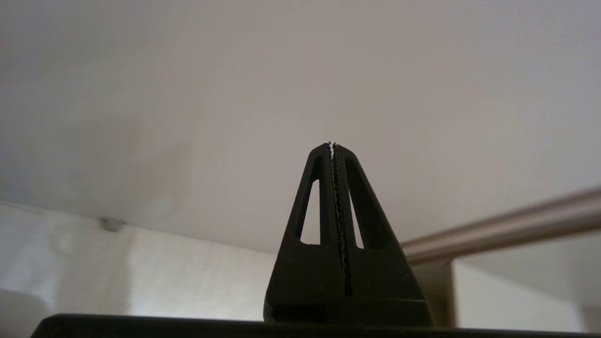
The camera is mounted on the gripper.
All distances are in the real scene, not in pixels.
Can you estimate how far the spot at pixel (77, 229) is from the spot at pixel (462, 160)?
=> About 83.8 centimeters apart.
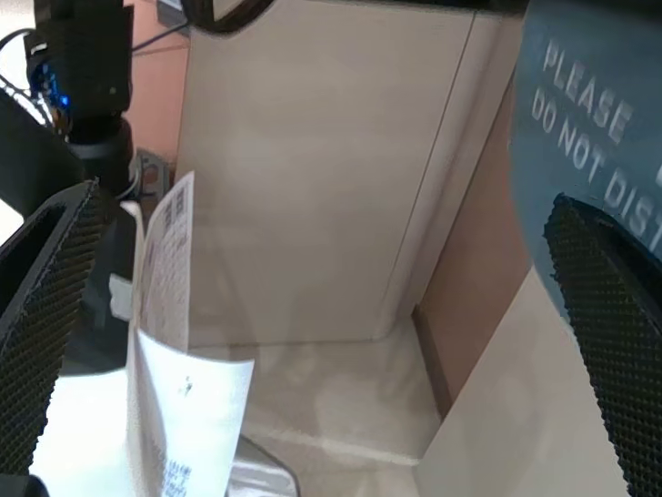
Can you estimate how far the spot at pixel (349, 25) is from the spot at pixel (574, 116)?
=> About 68.0 centimeters apart.
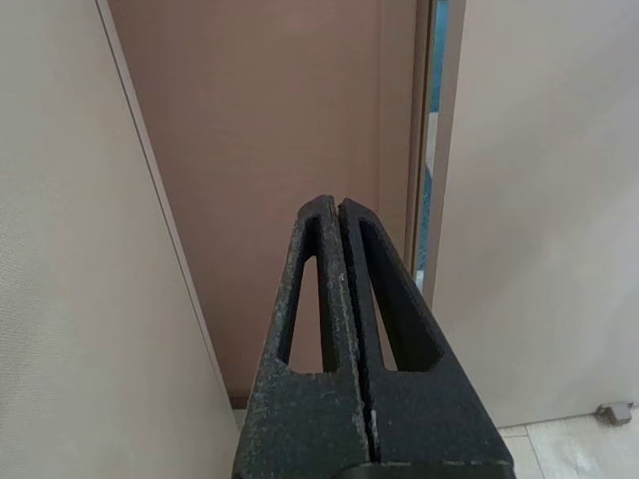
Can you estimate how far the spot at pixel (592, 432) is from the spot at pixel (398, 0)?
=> About 75.8 centimeters apart.
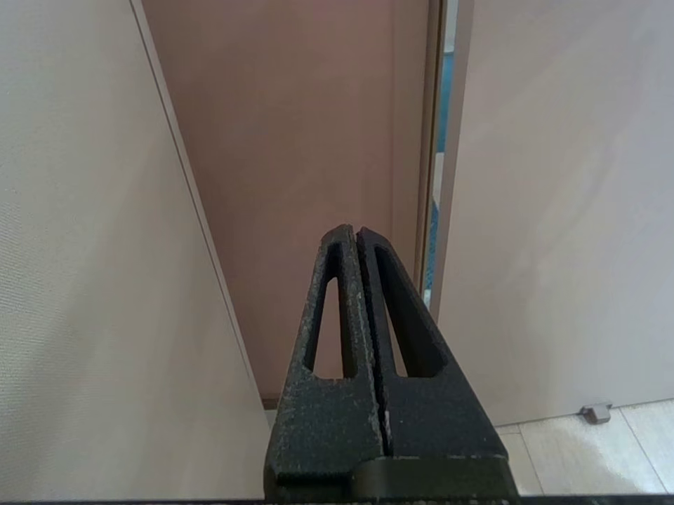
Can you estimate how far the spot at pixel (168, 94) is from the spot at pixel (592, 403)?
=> About 90.3 centimeters apart.
